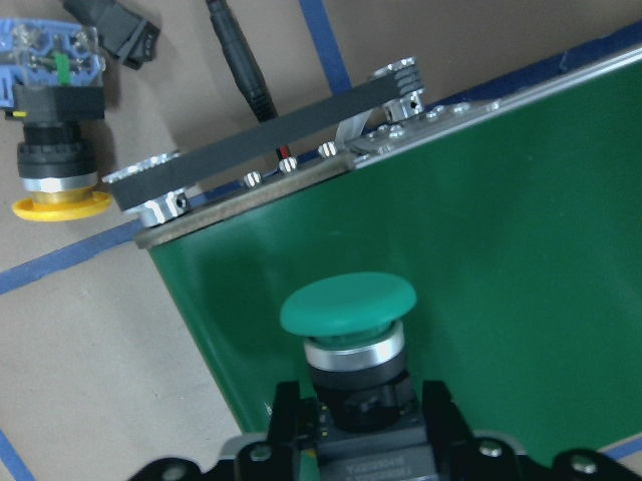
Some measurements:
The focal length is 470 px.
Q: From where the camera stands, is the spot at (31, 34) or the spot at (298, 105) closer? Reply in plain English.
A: Of the spot at (31, 34) and the spot at (298, 105), the camera is closer to the spot at (31, 34).
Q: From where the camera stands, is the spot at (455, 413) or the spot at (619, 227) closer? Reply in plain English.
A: Of the spot at (455, 413) and the spot at (619, 227), the camera is closer to the spot at (455, 413).
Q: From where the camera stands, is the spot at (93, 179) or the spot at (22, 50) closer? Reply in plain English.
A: Of the spot at (93, 179) and the spot at (22, 50), the camera is closer to the spot at (22, 50).
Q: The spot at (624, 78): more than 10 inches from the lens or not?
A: Nope.
